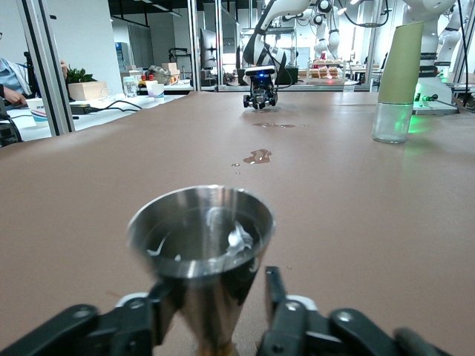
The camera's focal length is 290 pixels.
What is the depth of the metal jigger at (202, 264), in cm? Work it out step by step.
True span ≈ 5.4 cm
Edge pixels: (130, 239), (252, 282)
Span in the image = √((252 − 130)² + (282 − 239)²) = 129 px
Depth = focal length × true span ÷ span in the image = 290 × 5.4 ÷ 129 = 12.1 cm
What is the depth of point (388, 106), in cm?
61.3
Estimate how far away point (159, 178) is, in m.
0.454
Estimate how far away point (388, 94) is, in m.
0.605
